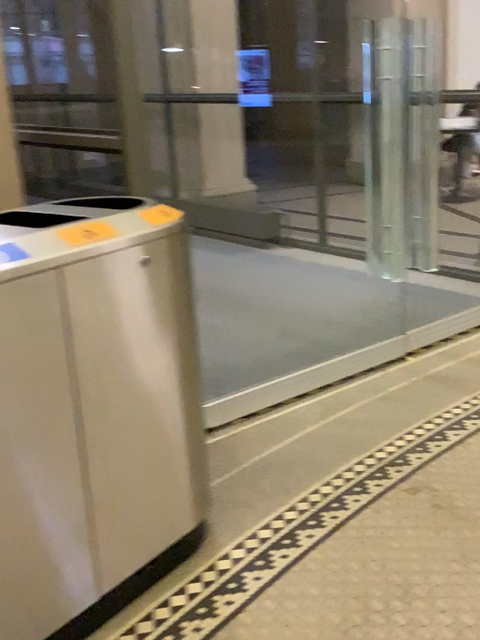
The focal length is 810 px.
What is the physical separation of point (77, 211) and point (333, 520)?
121 cm

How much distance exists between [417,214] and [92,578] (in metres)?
2.42

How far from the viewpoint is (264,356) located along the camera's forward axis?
12.8 ft

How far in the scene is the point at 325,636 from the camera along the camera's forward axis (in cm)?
200

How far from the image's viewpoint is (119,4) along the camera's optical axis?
8.49 feet

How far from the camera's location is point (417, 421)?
3.12m

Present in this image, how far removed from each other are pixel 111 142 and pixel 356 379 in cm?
155

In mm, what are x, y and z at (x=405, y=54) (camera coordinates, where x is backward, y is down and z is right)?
(-3609, -1201, 750)

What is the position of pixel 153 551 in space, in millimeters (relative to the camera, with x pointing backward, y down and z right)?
(-2284, 642, -238)

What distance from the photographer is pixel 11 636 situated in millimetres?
1911

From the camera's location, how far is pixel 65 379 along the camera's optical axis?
1.92 m

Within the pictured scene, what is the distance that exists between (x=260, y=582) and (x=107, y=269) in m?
0.95

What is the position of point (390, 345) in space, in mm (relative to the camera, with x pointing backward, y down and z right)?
(-3814, 120, 713)

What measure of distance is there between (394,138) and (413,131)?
0.33ft

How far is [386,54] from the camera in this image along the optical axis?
3.61 m

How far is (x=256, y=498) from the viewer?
2655 mm

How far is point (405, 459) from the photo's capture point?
2.84 meters
